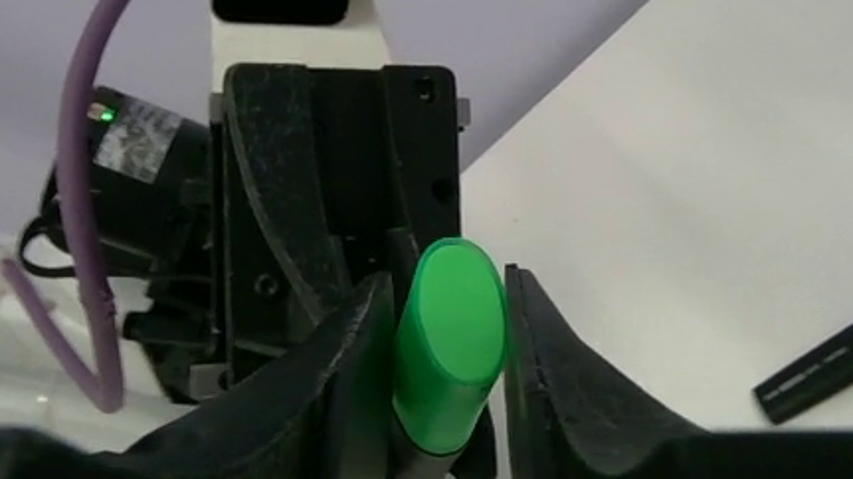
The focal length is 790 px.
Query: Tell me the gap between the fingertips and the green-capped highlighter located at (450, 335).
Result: 2.6 cm, roughly.
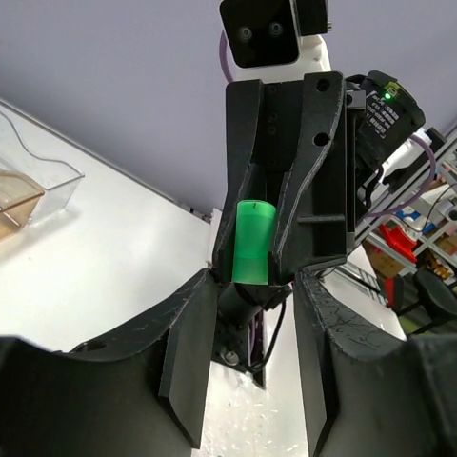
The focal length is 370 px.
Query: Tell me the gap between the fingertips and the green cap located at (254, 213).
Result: 2.4 cm, roughly.
